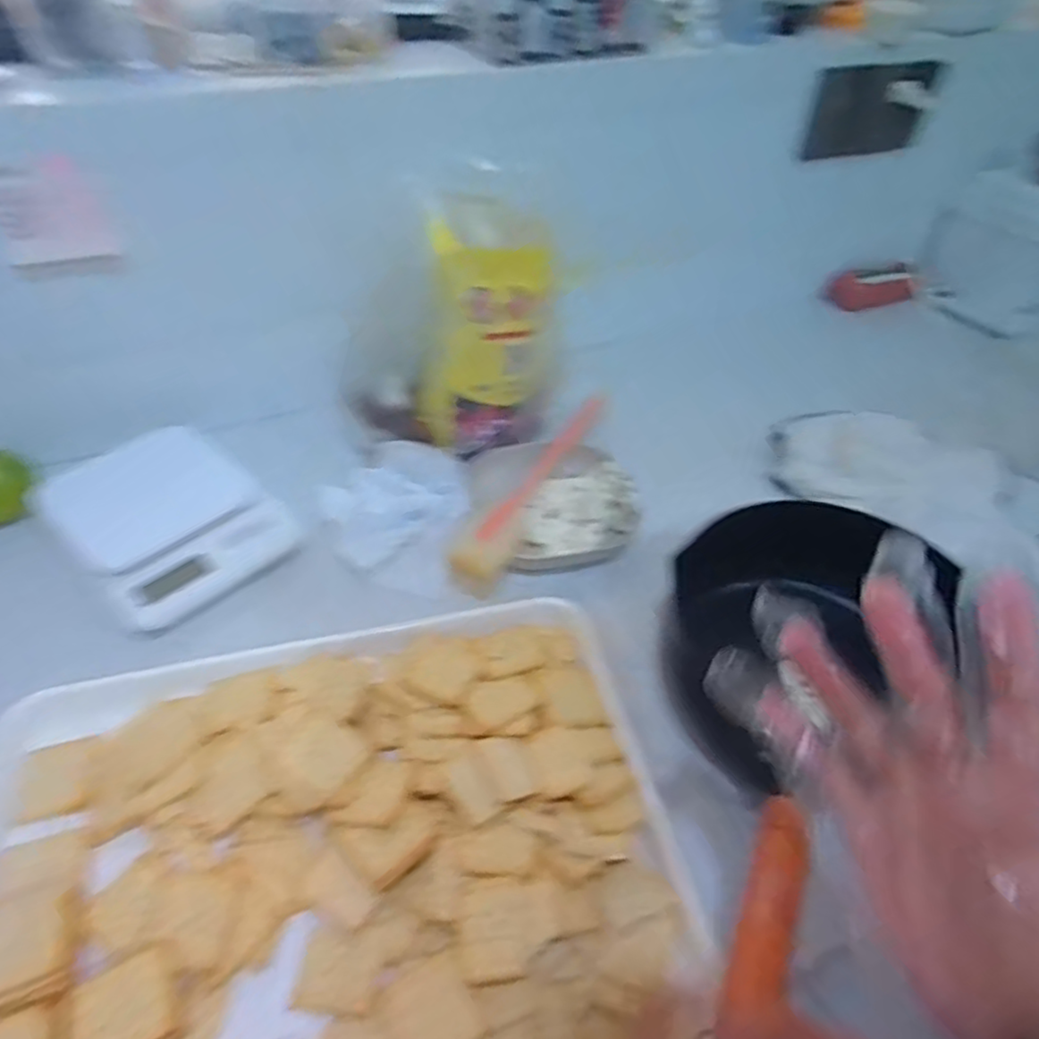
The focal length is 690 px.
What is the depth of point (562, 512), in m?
0.589
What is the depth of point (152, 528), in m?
0.556
